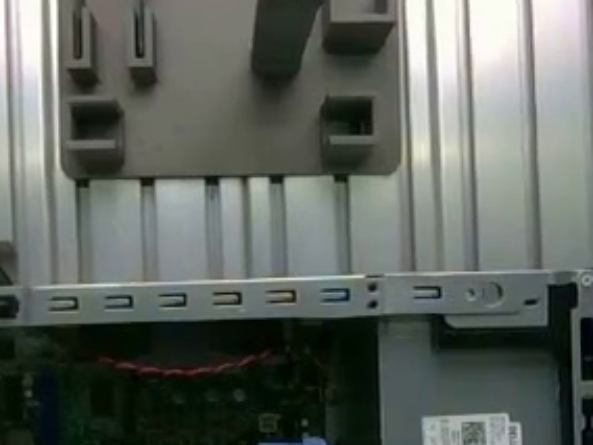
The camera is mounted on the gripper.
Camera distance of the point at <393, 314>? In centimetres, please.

34.4 centimetres.

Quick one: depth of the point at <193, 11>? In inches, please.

It's 20.4 inches away.

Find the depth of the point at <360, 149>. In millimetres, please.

The point at <360, 149> sits about 490 millimetres away.

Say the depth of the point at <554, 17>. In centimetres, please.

It's 54.4 centimetres away.

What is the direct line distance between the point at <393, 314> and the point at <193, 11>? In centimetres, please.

Estimated: 26.1 centimetres.

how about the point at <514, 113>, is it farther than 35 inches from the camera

No

